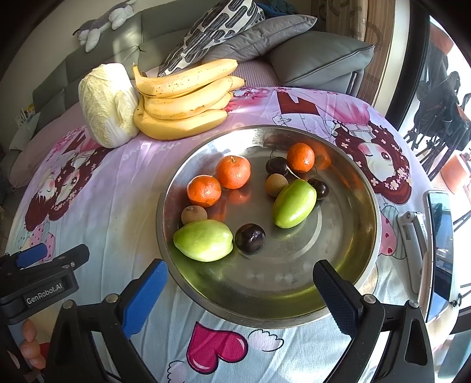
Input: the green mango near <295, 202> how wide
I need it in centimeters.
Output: roughly 3.5 cm
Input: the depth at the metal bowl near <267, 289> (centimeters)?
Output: Roughly 15.5 cm.
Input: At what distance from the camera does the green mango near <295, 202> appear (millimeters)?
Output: Close to 164 mm.
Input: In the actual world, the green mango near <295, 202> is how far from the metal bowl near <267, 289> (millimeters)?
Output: It's about 85 mm.
